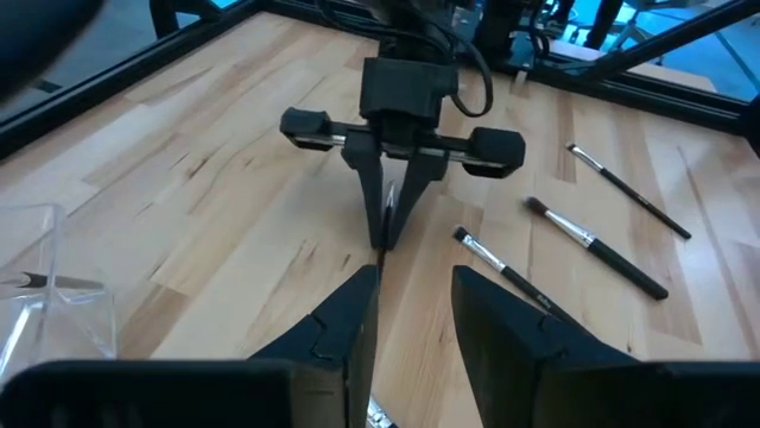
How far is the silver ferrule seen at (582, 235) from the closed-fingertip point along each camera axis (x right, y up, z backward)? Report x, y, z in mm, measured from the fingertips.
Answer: 165, 3, -227
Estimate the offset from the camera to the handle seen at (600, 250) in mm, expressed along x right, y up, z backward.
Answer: 186, -28, -326
